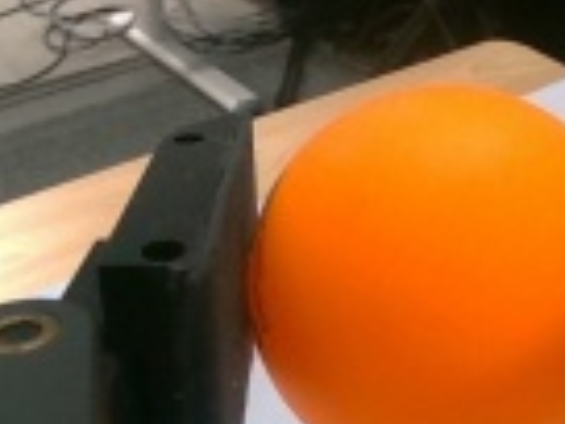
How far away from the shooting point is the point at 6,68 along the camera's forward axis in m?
2.100

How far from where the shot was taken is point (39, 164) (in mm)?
1788

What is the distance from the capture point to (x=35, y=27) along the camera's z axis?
229.2cm

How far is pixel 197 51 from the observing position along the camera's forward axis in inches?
86.10

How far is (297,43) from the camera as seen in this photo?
220.3 cm

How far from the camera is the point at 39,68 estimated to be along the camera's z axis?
2.107 m

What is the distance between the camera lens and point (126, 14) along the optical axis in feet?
7.611

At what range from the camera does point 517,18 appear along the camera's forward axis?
1.670m

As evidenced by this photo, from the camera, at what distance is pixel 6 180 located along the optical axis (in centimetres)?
173.9
